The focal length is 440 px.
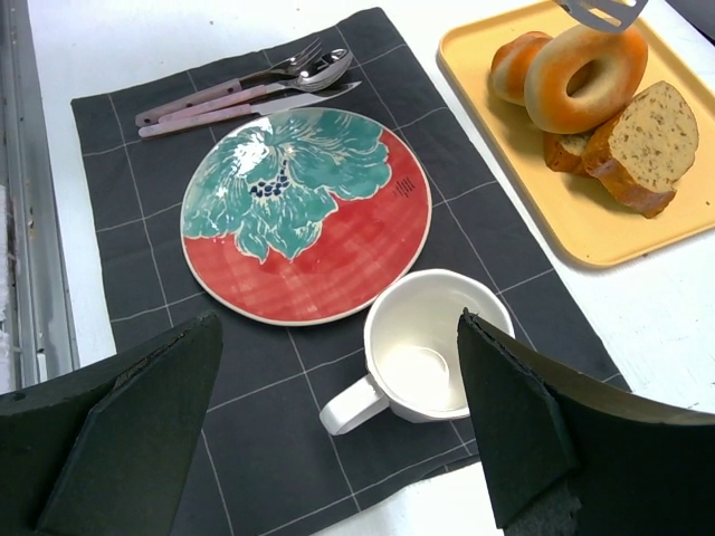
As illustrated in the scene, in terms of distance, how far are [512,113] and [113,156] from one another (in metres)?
0.407

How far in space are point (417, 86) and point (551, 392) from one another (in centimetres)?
43.5

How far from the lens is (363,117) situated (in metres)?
0.411

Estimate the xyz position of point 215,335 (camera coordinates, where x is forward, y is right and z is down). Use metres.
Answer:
(0.142, -0.046, 0.020)

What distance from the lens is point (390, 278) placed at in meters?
0.350

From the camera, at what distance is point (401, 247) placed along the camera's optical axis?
1.198 ft

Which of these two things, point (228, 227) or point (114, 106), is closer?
point (228, 227)

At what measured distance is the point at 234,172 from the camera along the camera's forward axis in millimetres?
408

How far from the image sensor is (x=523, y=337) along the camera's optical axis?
34.8cm

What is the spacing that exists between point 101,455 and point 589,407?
3.36 inches

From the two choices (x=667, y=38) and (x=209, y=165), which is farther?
(x=667, y=38)

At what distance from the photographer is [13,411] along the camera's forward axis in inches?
2.53

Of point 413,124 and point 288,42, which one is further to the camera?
point 288,42

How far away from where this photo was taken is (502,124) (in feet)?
1.423

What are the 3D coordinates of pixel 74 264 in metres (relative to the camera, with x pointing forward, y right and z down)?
(0.397, -0.260, -0.010)

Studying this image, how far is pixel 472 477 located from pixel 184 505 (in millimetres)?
207

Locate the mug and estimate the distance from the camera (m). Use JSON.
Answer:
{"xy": [419, 346], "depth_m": 0.276}

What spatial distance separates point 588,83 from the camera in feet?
1.190
